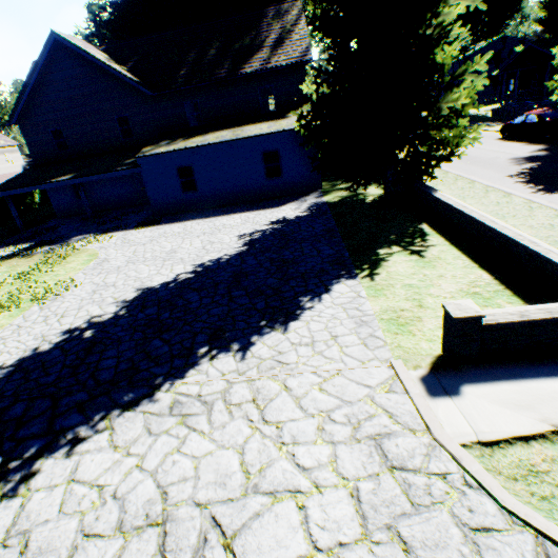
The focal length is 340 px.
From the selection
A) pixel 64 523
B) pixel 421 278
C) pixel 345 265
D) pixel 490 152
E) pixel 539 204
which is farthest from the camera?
pixel 490 152

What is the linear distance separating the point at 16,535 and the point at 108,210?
2418 cm

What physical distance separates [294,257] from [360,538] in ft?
26.0

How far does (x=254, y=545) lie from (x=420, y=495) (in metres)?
1.90

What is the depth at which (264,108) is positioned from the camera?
1214 inches

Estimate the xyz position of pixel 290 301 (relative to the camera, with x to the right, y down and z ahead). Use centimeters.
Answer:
(25, 54, 826)

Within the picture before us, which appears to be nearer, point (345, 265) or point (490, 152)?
point (345, 265)

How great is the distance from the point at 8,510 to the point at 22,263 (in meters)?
14.1

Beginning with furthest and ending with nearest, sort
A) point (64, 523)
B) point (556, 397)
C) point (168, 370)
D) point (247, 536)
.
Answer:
point (168, 370) > point (556, 397) > point (64, 523) > point (247, 536)

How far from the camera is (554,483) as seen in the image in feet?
12.4

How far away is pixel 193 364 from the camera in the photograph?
6.58 meters

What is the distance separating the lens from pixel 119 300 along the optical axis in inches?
385

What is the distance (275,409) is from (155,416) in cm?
198

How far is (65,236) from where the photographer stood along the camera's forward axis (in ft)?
61.5

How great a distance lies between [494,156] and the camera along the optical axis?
19898 mm

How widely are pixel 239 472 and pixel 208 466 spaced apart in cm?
44

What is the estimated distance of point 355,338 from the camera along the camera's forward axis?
21.7 feet

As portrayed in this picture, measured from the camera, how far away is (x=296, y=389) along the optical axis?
561cm

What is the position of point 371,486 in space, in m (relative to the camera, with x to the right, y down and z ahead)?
(1.05, 2.40, 4.03)

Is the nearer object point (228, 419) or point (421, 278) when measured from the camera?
point (228, 419)

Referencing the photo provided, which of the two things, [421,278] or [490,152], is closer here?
[421,278]

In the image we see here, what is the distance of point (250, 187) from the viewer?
19270mm

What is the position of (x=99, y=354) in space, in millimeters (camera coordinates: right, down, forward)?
(-4030, 1677, 7368)
